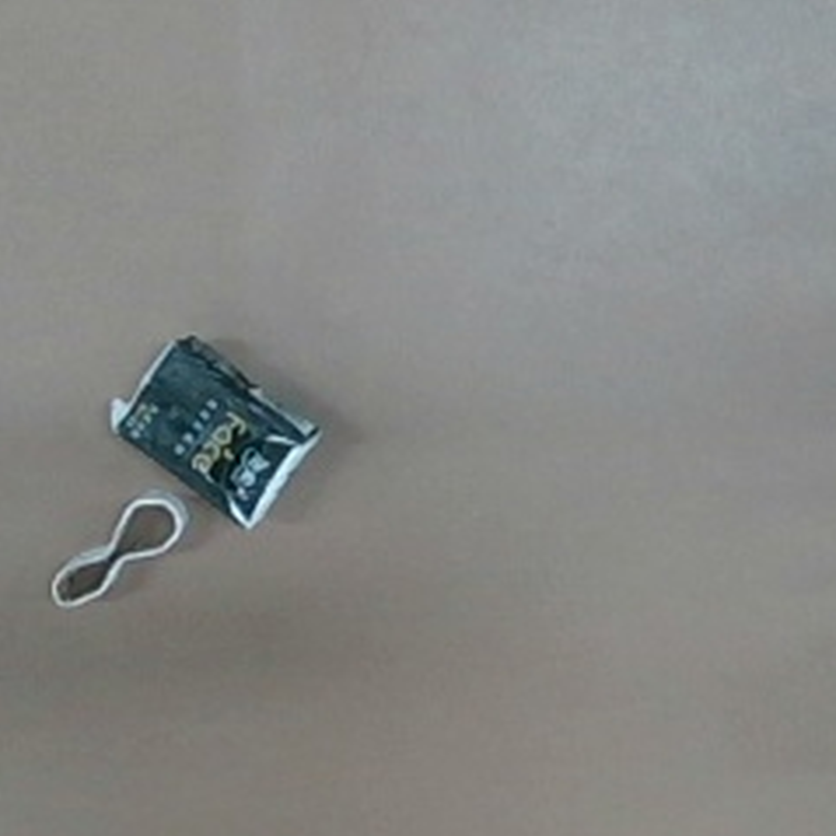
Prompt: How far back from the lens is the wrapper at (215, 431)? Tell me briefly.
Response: The distance from the camera to the wrapper at (215, 431) is 0.582 m.

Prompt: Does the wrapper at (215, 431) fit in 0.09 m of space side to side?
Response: yes

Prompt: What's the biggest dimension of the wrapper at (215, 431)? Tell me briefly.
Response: The longest visible dimension of the wrapper at (215, 431) is 0.077 m.

